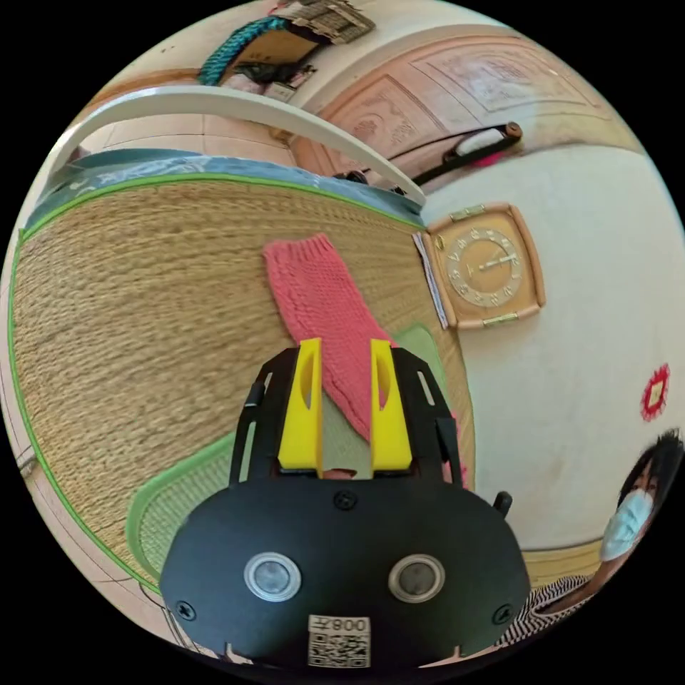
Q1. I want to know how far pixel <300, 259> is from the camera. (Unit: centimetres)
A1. 29.9 cm

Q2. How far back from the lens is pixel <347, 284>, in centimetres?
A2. 36.0 cm

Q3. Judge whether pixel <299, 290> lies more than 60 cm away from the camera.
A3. no

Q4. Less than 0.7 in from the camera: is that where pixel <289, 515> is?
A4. no

